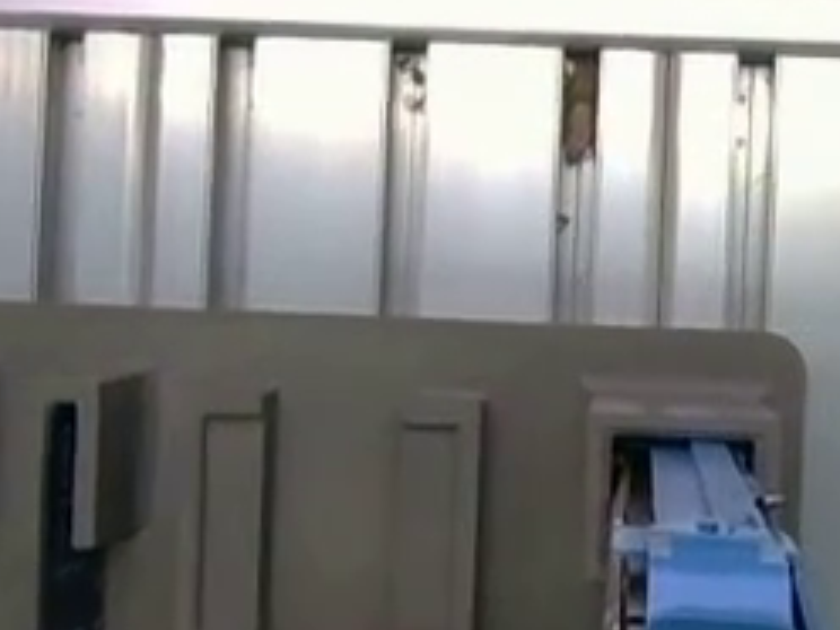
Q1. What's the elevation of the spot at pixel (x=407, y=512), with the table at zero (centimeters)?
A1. It's 1.6 cm up.

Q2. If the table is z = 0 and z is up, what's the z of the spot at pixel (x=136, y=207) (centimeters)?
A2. It's 0.0 cm up.

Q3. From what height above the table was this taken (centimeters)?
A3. It's 30.9 cm up.

